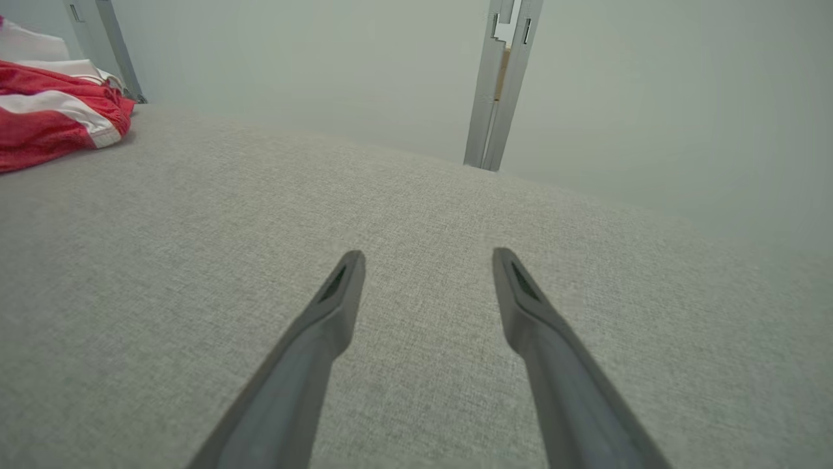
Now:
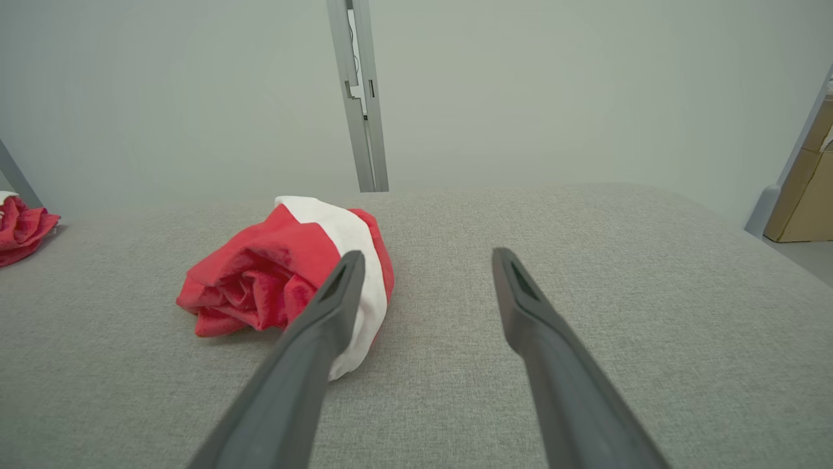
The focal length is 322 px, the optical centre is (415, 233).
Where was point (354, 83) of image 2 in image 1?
[504, 20]
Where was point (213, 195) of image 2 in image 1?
[300, 120]
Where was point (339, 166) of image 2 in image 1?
[449, 123]
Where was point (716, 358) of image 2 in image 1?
out of view
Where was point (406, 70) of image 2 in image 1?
[585, 15]
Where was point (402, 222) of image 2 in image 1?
[564, 247]
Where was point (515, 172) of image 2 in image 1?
[680, 195]
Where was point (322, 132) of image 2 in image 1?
[443, 75]
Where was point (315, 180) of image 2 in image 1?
[415, 133]
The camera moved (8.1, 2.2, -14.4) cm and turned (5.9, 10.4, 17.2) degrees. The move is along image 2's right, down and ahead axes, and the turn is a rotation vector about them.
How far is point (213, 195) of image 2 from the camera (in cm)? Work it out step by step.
Match in image 1: (300, 120)
Lens distortion: small
With the camera's turn undone = (300, 120) rotated by (-5.9, -10.4, -17.2) degrees = (207, 197)
Shift in x = 207 - 213 = -6 px, too small to triangulate
Depth ~ 84.4 cm
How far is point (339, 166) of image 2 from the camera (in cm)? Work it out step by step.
Match in image 1: (449, 123)
Lens distortion: small
With the camera's turn undone = (449, 123) rotated by (-5.9, -10.4, -17.2) degrees = (363, 162)
Shift in x = 363 - 339 = 24 px
Pixels from centre = 363 - 415 = -52 px
Depth = (focal length * move right - pixels from centre * move ahead) / shift = (322 * 8.1 - (-52) * (-14.4)) / 24 = (2608.2 - 748.8) / 24 = 1859.4 / 24 = 77.5 cm
